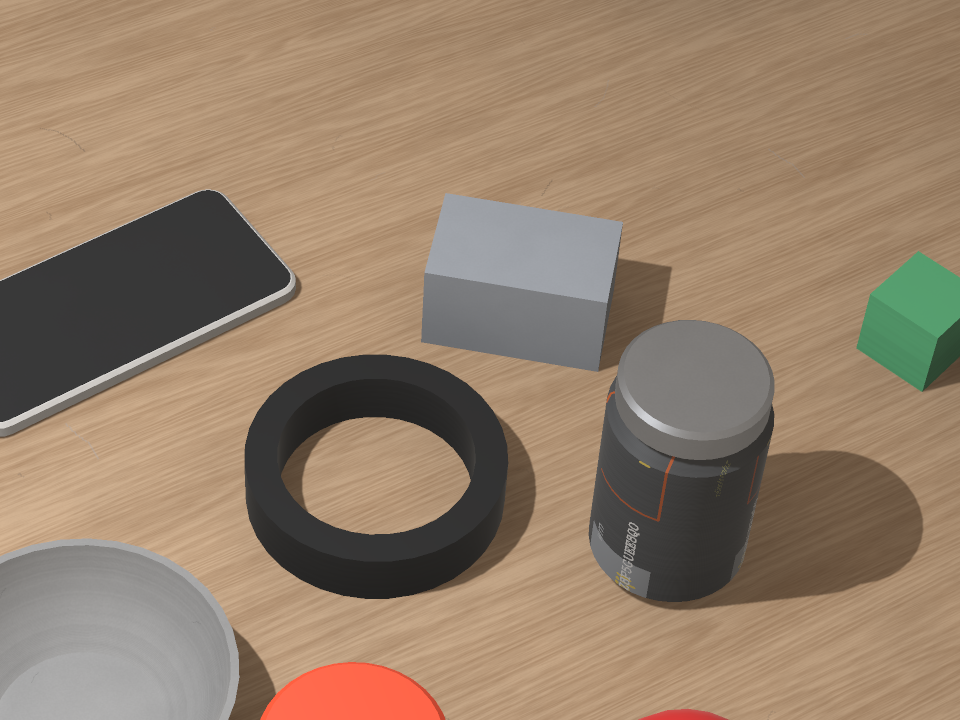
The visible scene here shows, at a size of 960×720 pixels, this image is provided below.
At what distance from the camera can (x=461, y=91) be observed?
109.8 cm

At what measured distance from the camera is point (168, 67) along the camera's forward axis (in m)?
1.10

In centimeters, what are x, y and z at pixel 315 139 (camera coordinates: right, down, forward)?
(-7.3, -9.8, 107.3)

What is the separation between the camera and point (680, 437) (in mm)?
843

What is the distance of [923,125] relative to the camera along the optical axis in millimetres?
1098

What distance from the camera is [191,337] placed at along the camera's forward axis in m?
0.98

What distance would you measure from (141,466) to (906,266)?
0.32 meters

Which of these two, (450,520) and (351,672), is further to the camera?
(450,520)

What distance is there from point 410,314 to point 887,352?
0.647 feet

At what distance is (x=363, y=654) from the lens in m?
0.90

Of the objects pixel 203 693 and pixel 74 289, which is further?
pixel 74 289

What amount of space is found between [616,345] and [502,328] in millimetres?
52

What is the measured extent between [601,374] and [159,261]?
0.19m

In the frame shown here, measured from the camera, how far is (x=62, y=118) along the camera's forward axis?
1.07 metres

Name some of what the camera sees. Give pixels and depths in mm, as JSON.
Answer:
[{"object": "jar", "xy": [681, 460], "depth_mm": 855}]

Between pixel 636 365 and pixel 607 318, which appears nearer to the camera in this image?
pixel 636 365

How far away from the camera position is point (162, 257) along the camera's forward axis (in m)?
1.01

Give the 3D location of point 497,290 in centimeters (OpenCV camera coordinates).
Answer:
(0.7, -2.8, 96.7)
